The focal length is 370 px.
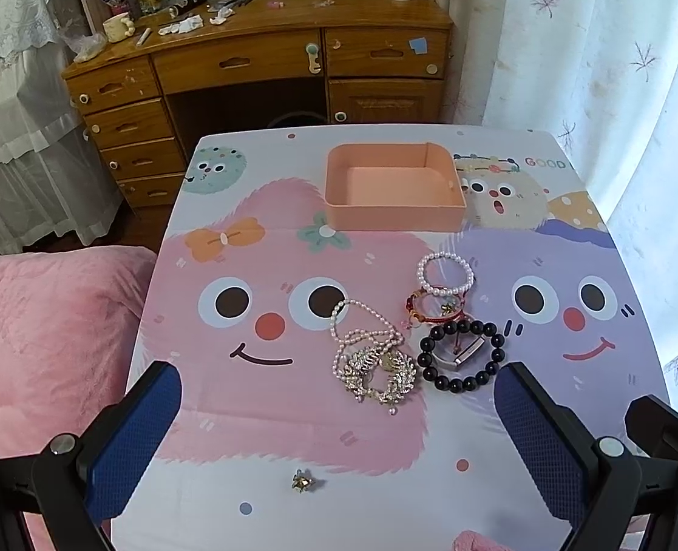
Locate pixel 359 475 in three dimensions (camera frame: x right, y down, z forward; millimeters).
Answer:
(20, 194, 325)

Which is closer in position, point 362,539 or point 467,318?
point 362,539

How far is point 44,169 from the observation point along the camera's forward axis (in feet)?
3.218

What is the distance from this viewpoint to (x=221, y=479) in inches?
12.70

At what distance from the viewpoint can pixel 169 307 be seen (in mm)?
434

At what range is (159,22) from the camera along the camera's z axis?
0.930 metres

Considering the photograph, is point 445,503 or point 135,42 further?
point 135,42

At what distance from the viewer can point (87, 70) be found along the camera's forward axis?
822 millimetres

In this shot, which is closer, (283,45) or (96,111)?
(283,45)

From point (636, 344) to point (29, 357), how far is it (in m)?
0.993

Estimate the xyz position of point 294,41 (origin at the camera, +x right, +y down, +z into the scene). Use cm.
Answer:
(-11.6, -61.5, 84.2)

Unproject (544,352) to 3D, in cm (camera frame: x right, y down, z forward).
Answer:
(23.7, 9.1, 38.0)

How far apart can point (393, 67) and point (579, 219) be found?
2.254 feet

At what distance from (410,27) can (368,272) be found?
74.7 centimetres

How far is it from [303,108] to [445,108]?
62.1cm

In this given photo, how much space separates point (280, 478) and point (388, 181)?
0.418 metres

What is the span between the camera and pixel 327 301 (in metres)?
0.433

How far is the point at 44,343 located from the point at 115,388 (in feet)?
0.577

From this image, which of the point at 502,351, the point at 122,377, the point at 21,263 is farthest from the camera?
the point at 21,263

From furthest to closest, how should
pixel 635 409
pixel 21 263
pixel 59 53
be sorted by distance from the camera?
pixel 59 53
pixel 21 263
pixel 635 409

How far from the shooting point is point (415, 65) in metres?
0.901

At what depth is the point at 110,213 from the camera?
1.323m

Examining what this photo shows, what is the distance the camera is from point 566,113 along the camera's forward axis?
54.1 centimetres
